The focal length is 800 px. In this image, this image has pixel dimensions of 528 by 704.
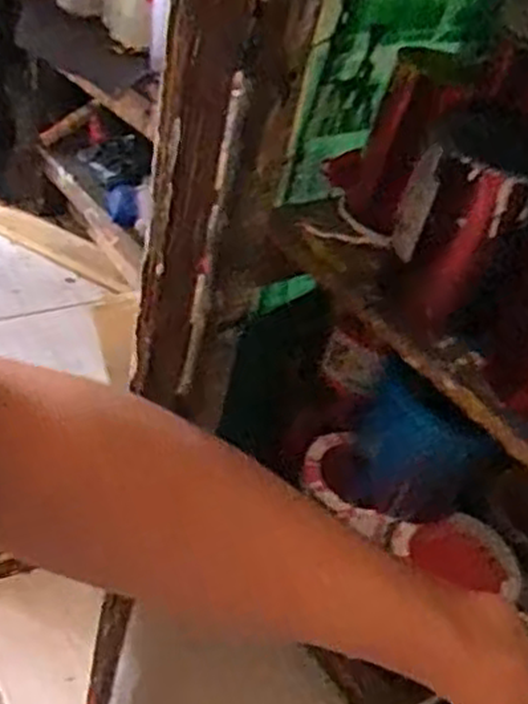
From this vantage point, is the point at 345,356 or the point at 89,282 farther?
the point at 89,282

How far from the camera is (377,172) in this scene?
0.737m

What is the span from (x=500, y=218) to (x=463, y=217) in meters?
0.025

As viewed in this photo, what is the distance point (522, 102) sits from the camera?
64.6 cm

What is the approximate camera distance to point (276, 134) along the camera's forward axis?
0.640 m

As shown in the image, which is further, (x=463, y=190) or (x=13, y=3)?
(x=13, y=3)

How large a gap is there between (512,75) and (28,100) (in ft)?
3.264

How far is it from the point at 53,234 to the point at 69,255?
0.047 meters

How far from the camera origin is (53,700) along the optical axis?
70.6 centimetres

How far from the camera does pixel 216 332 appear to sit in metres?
0.742

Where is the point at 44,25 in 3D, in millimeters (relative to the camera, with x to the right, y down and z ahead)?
(-335, -497, 1191)

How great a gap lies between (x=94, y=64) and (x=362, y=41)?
0.581 metres

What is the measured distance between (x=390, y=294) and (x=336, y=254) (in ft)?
0.236

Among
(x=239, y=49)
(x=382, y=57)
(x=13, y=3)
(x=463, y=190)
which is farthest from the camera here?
(x=13, y=3)

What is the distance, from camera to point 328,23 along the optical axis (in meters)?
0.646

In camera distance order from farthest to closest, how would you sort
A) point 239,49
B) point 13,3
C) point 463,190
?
1. point 13,3
2. point 239,49
3. point 463,190

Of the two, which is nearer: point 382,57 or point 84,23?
point 382,57

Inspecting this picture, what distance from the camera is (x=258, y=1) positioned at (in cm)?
60.2

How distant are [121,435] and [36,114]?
1.281 m

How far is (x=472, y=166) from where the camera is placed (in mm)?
561

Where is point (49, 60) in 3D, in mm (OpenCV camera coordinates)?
(-336, -457, 1224)

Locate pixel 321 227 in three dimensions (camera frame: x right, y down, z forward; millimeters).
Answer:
(52, -114, 738)

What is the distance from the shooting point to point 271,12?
1.974 feet
